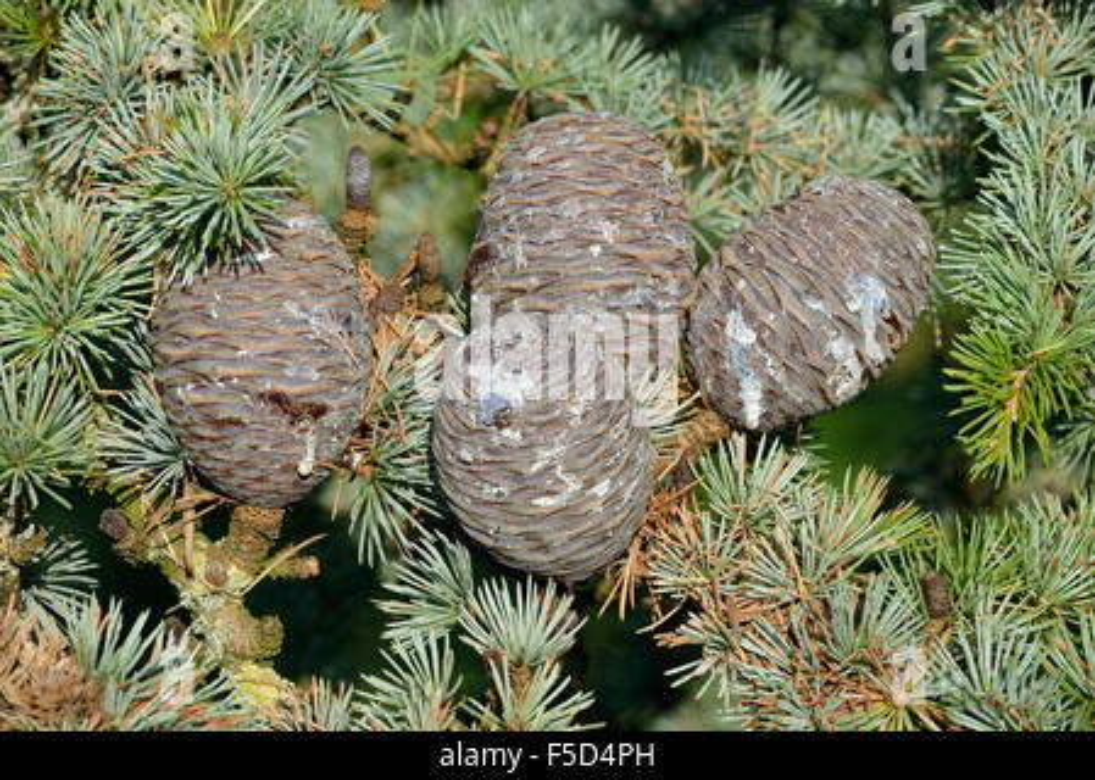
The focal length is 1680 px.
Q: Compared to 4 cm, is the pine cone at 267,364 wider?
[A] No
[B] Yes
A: B
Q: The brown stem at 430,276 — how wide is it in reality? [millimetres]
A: 7 mm
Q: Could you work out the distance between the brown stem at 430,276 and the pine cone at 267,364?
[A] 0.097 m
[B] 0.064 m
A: B
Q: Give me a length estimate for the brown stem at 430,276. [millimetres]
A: 22 mm
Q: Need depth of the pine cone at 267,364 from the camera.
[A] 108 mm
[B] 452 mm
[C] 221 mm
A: B
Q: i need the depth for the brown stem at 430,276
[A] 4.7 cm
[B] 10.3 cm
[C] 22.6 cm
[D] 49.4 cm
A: D
